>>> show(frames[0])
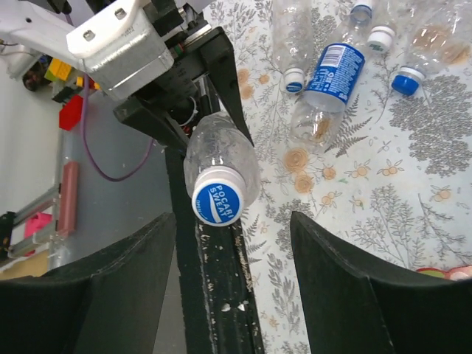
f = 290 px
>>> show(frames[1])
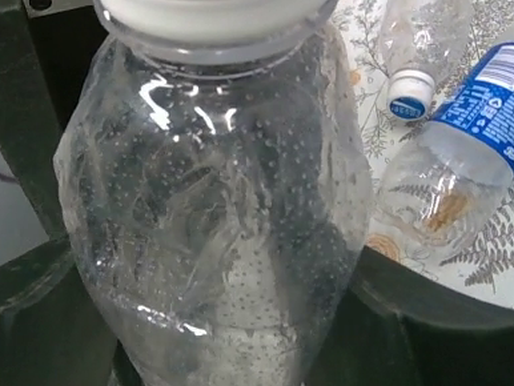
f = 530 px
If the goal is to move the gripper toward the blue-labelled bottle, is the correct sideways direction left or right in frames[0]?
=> right
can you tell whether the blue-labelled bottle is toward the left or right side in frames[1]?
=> right
